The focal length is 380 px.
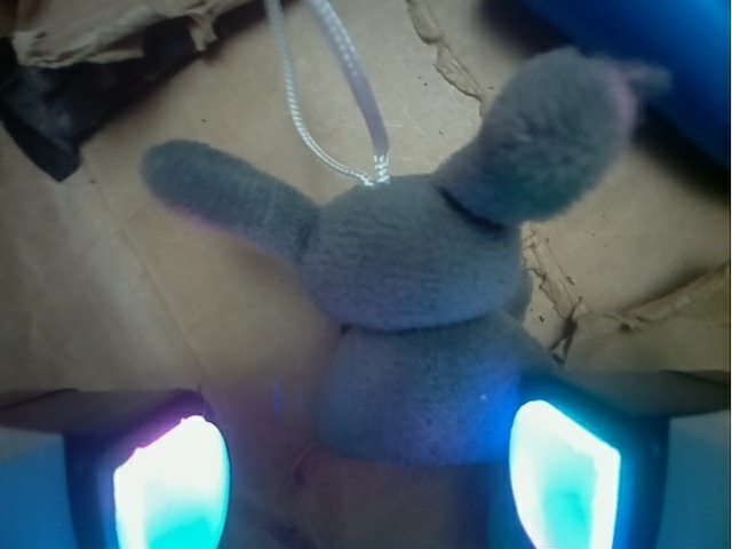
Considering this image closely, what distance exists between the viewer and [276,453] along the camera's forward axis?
0.327 ft

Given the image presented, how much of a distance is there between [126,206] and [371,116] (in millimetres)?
66

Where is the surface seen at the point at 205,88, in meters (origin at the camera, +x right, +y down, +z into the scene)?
(-0.035, -0.047, 0.091)

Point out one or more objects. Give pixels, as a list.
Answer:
- gray animal (412, 310)

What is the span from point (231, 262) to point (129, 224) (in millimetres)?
28

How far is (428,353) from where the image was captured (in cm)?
7.2

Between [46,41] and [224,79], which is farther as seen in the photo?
[224,79]

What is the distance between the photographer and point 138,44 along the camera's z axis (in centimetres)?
7.5

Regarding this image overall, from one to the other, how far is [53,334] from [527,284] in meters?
0.12

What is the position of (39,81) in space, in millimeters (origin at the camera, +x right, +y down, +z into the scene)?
(-75, -48, 83)

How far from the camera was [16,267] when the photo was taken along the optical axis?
0.10m

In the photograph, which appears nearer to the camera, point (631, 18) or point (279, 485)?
point (631, 18)

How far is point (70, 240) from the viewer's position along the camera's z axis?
94 mm

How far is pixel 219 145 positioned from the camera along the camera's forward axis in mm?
93

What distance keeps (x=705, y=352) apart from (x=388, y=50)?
0.364 feet

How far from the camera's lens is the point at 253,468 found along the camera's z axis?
10.0cm

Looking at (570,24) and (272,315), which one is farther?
(272,315)

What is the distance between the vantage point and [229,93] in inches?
3.59
